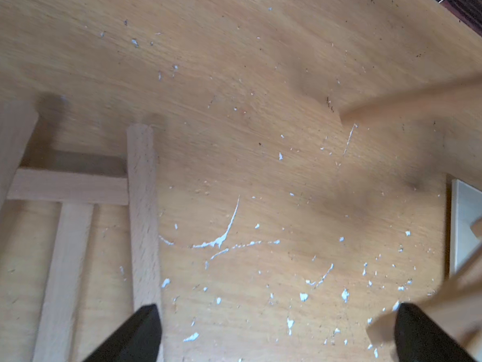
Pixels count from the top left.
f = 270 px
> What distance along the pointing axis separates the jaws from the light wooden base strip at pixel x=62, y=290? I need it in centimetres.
6.1 cm
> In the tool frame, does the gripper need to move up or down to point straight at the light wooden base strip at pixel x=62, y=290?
down
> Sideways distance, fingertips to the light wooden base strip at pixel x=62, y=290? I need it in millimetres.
137 mm to the left
